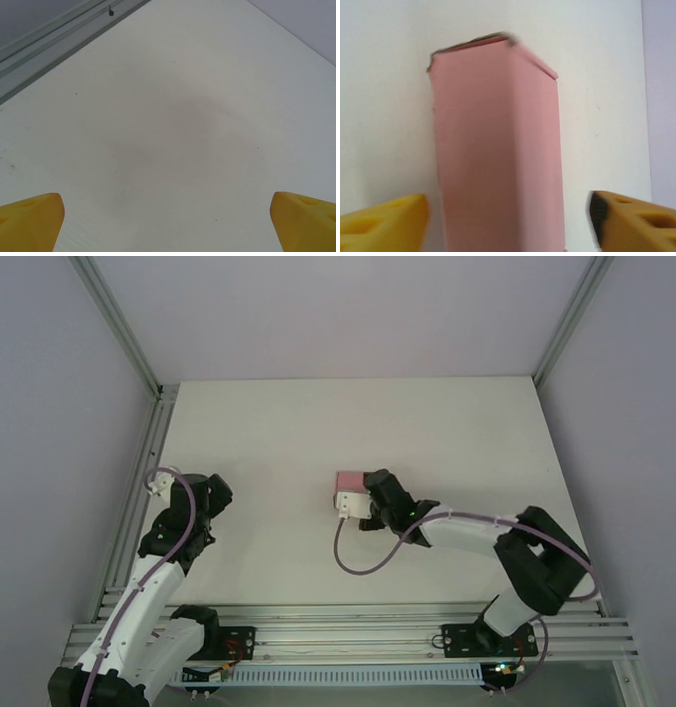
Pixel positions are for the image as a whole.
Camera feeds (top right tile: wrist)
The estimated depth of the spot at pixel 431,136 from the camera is 0.13 metres.
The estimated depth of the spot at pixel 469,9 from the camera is 0.15 metres.
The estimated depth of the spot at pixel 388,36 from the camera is 0.12 metres.
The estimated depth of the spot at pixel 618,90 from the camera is 0.34 metres.
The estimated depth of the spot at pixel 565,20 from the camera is 0.24 metres.
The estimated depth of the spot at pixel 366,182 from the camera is 0.11 metres.
